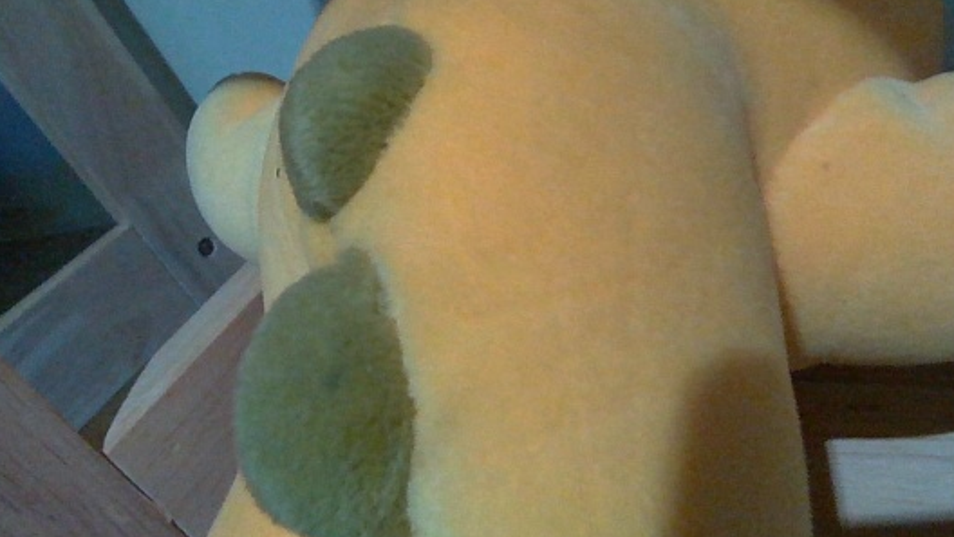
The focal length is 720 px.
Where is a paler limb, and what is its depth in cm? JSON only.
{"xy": [916, 230], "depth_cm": 9.2}
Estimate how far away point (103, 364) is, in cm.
41.6
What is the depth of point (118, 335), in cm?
42.3
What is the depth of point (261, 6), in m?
0.410
